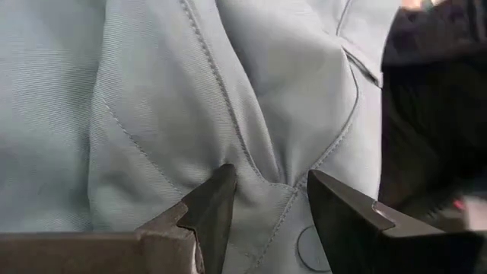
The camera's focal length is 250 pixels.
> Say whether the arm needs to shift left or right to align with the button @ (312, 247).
right
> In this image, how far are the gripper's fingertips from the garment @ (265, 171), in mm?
6
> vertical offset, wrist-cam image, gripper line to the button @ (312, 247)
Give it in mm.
down by 26
